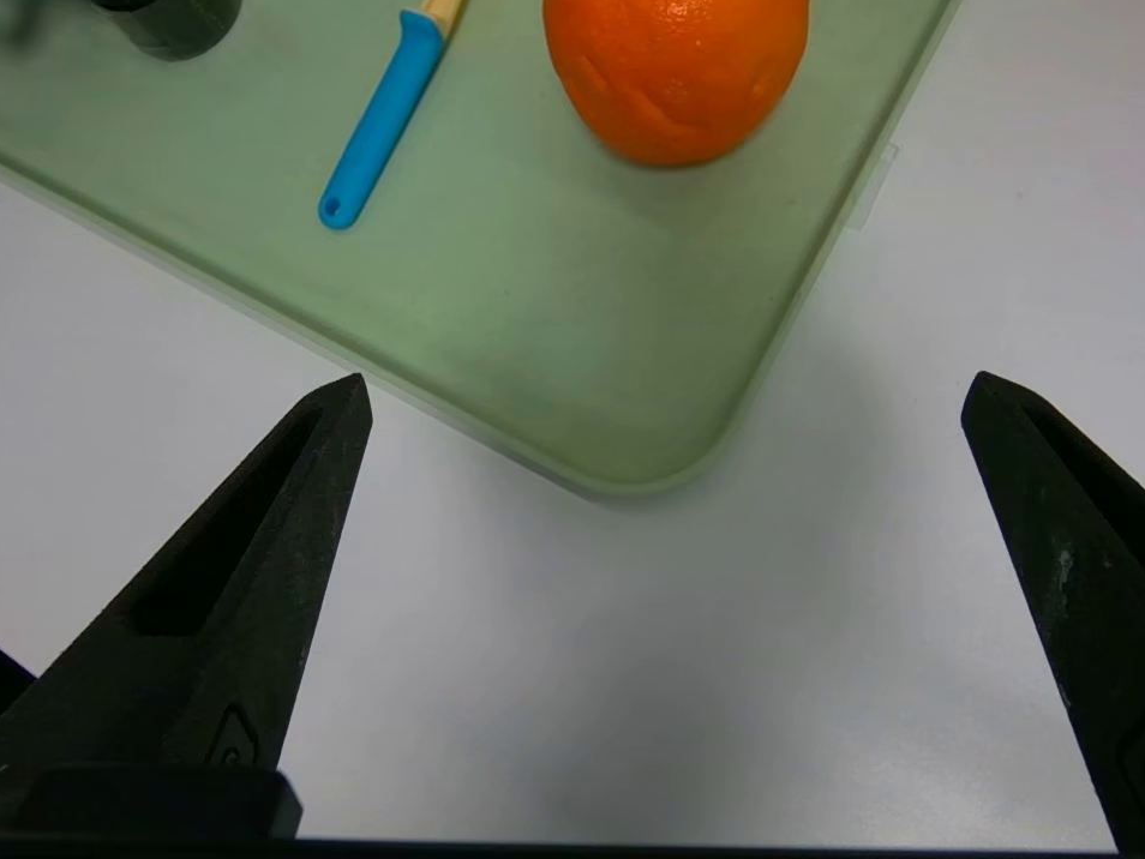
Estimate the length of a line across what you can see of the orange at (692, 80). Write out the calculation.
Real span ~ 6.3 cm
Opposite edges: (561, 80), (791, 80)
Span in pixels = 791 - 561 = 230 px
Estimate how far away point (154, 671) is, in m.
0.067
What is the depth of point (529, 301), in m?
0.251
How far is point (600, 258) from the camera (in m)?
0.250
